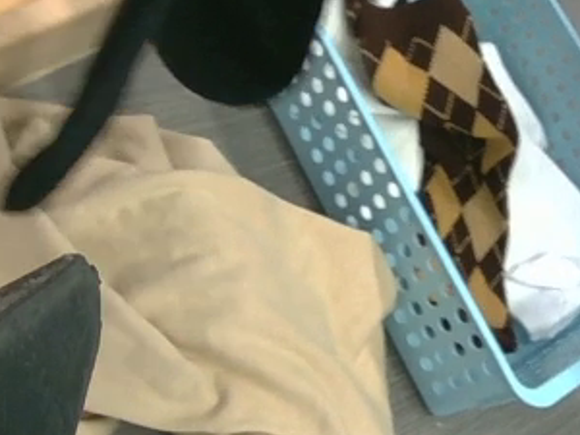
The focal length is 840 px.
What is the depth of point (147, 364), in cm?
34.5
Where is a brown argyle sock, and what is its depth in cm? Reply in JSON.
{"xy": [418, 43], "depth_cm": 51.3}
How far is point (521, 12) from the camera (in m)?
0.592
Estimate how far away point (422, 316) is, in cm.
44.9
